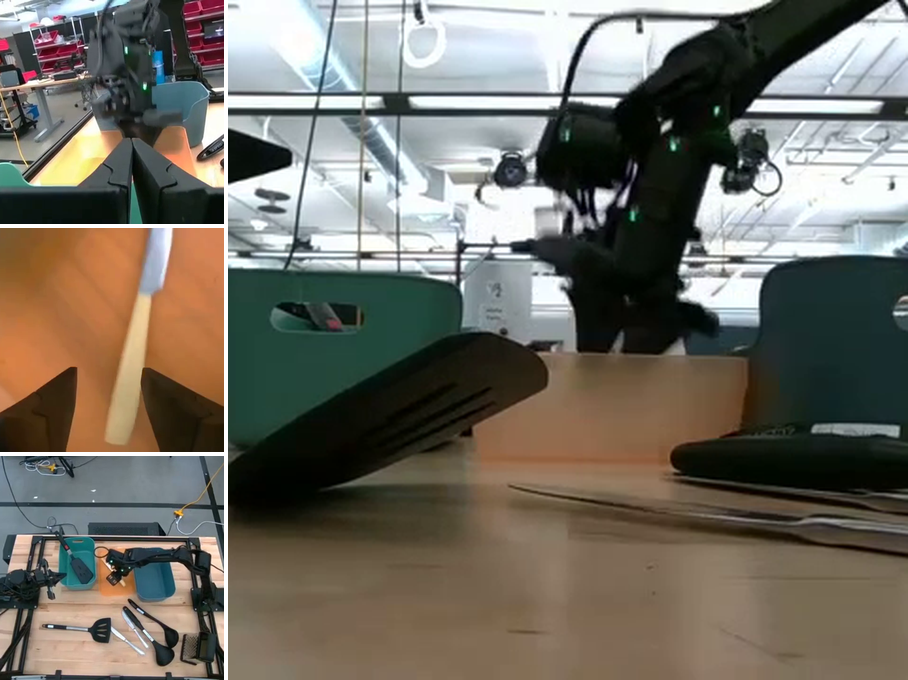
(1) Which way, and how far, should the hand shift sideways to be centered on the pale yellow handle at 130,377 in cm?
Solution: 1.7 centimetres to the right
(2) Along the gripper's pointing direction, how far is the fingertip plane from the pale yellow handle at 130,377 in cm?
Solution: 3.4 centimetres
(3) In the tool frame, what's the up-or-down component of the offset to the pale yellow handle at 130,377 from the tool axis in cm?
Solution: 2.1 centimetres down
